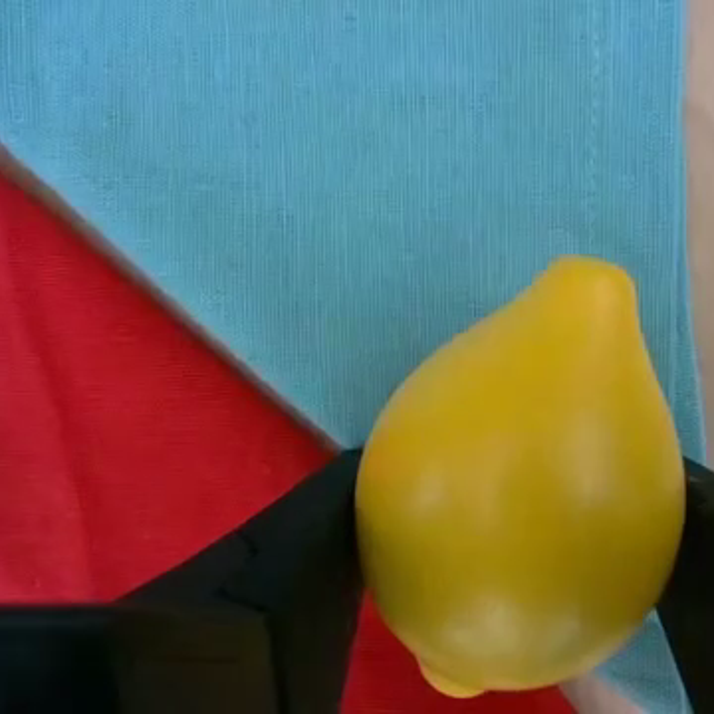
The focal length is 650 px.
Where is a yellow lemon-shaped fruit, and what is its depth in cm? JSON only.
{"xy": [520, 498], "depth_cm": 7.1}
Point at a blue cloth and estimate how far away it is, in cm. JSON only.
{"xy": [338, 159], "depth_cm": 9.7}
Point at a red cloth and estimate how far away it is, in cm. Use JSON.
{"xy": [30, 443], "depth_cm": 10.8}
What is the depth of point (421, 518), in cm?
7.5
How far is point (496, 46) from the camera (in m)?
0.093
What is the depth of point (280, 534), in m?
0.070
